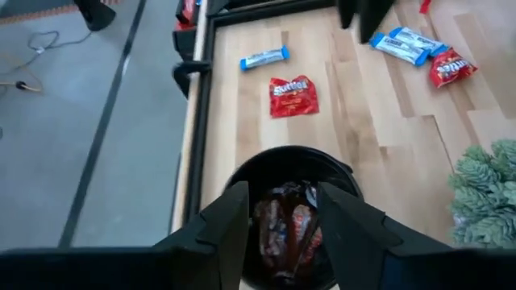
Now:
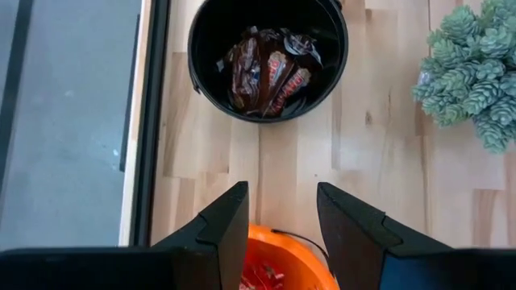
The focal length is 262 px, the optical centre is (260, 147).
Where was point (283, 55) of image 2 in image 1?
[306, 208]
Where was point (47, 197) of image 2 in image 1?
out of view
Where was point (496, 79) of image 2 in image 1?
out of view
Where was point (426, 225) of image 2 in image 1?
out of view
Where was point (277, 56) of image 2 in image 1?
[301, 210]
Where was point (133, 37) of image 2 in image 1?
[176, 164]
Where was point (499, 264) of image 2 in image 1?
on the gripper
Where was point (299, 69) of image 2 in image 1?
hidden
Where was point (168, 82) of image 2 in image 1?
hidden
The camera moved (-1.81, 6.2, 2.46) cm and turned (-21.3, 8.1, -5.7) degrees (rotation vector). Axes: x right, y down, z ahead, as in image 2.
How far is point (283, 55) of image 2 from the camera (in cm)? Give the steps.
Match in image 1: (306, 208)
Lens distortion: small
Corrected for the turn = (306, 208) rotated by (21.3, -8.1, 5.7) degrees = (266, 111)
Shift in y = 111 − 55 = 56 px
Pixels from centre = 111 − 147 = -36 px
Depth = (focal length × move down − pixels from centre × move ahead) / shift = (262 × 6.2 − (-36) × 2.46) / 56 = (1624.4 − (-88.56)) / 56 = 1712.96 / 56 = 30.6 cm
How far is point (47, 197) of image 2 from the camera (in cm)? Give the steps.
Match in image 1: out of view, so can't triangulate
Depth ≈ 118.7 cm
